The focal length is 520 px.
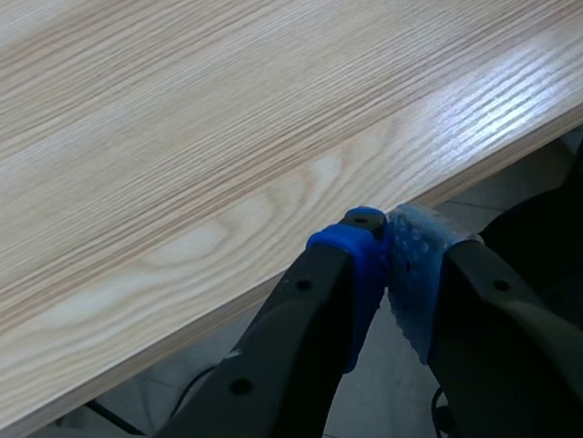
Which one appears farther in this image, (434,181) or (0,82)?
(0,82)

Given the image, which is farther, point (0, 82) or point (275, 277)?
point (0, 82)

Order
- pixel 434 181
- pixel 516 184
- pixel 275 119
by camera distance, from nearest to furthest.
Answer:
1. pixel 434 181
2. pixel 275 119
3. pixel 516 184

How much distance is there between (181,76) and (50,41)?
92mm

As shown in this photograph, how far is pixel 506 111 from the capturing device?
19.2 centimetres

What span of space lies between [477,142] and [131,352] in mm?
151

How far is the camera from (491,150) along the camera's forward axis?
18.7 centimetres

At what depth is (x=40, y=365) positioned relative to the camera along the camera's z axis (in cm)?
20.8

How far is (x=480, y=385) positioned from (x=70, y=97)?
246mm

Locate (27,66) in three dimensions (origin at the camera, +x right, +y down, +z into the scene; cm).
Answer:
(-13.9, -8.1, 28.8)

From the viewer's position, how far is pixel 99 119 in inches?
10.04

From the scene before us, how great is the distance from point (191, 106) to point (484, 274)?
0.598 ft

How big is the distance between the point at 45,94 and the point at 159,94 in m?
0.067

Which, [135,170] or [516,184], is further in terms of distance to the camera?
[516,184]

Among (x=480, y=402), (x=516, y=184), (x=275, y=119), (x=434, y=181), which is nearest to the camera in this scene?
(x=480, y=402)

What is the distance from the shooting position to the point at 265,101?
23.0 cm

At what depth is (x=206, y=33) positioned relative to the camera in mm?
258

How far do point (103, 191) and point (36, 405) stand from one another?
8.8 centimetres

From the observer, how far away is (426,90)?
206mm

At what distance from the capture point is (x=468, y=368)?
0.090m

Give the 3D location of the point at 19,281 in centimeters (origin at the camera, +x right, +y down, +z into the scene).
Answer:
(-11.2, 2.6, 22.8)

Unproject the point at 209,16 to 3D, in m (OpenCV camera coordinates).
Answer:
(-0.041, -0.101, 0.263)

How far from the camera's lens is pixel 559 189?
406 millimetres
